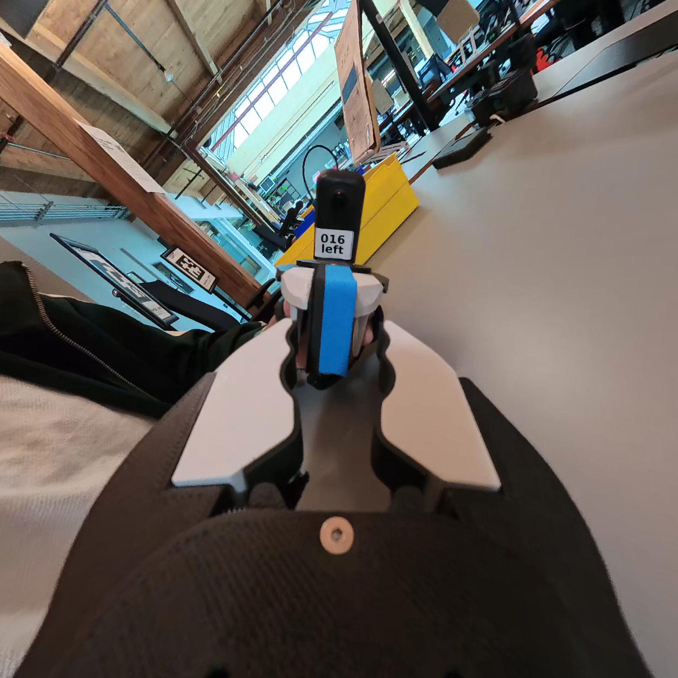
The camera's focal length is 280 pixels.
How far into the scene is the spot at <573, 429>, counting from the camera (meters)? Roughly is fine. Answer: roughly 0.14 meters
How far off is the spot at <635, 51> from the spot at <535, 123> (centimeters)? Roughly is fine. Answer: roughly 11 centimeters
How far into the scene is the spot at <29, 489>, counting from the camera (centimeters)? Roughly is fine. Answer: roughly 19 centimeters
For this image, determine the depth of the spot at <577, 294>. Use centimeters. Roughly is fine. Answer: roughly 18 centimeters
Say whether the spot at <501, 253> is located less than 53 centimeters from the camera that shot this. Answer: yep
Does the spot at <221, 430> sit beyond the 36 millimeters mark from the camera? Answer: yep
